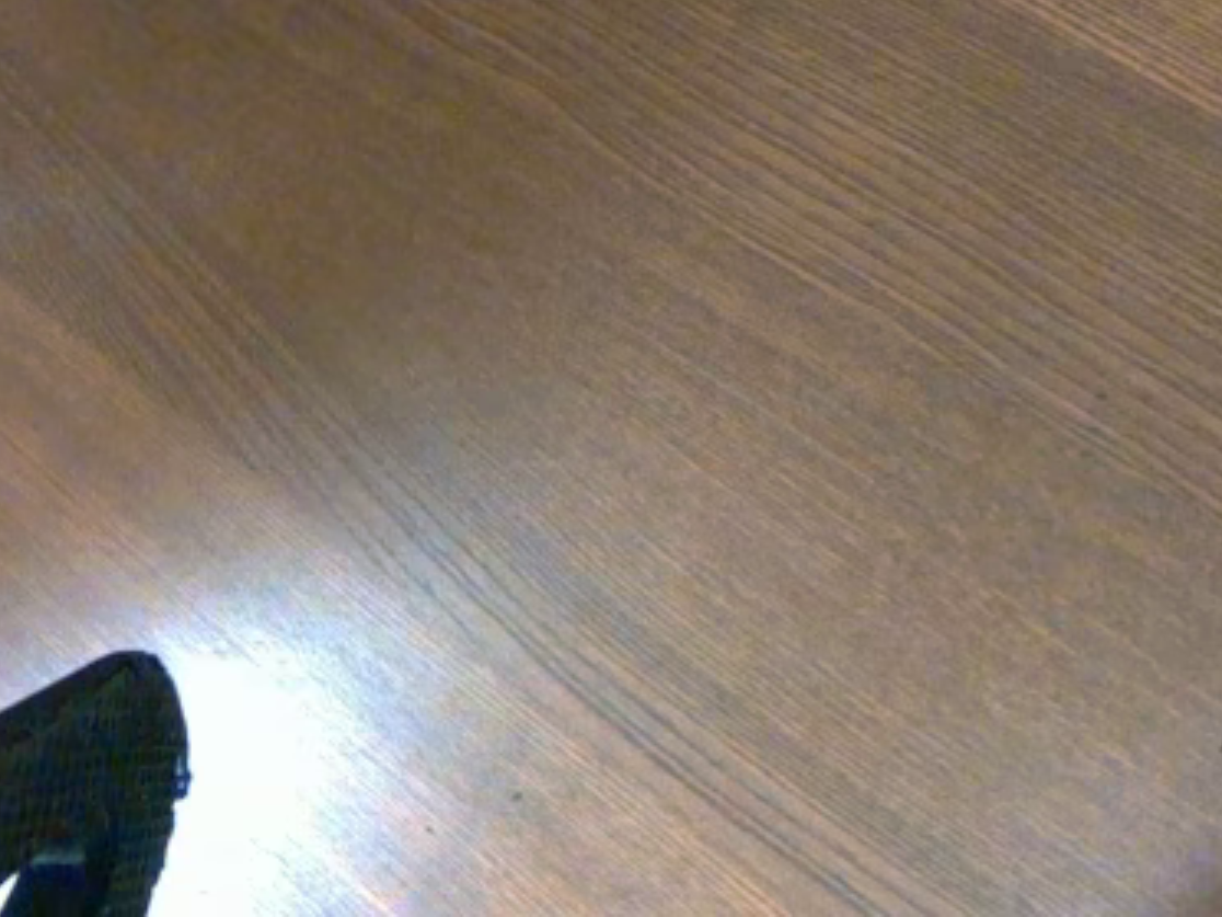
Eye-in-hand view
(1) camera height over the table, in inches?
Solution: The camera is 13.6 in above the table.
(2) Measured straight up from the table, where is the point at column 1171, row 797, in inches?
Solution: Relative to the table, the height of the point at column 1171, row 797 is 0.0 in.
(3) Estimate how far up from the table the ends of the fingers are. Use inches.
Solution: The fingertips are 9.9 in off the table.
